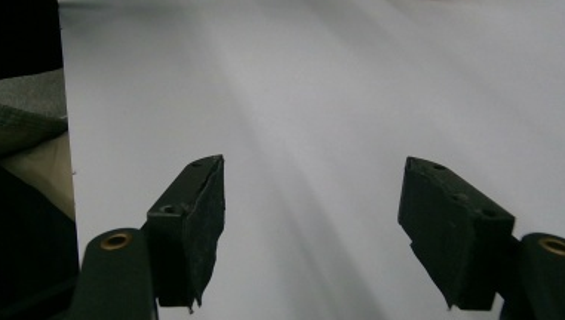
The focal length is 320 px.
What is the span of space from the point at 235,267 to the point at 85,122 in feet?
0.582

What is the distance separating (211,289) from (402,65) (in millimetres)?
201

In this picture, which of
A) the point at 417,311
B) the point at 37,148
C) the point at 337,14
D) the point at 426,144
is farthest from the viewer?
the point at 37,148

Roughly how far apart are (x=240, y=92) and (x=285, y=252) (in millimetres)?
130

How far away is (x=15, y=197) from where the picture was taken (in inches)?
12.32

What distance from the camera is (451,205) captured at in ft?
0.248

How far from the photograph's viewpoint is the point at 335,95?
23.3 centimetres

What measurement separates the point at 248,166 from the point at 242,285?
0.240 ft

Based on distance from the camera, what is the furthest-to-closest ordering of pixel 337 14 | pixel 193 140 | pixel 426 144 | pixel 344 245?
pixel 337 14, pixel 193 140, pixel 426 144, pixel 344 245

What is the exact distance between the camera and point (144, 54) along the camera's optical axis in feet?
0.966

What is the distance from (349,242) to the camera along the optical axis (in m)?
0.173

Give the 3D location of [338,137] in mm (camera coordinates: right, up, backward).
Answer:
(37, 15, -212)

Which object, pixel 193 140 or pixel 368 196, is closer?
pixel 368 196

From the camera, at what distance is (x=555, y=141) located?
0.620 ft

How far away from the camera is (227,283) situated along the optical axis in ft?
0.558

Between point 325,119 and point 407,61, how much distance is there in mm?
82

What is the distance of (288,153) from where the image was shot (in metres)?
0.211

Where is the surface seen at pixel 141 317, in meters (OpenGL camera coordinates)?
(-0.022, -0.024, -0.050)

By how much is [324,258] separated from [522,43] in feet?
0.716

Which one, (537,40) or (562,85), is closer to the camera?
(562,85)

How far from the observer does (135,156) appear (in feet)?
0.748

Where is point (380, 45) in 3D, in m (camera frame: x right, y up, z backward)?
(0.078, 0.092, -0.256)

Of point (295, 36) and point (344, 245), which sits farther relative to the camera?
point (295, 36)
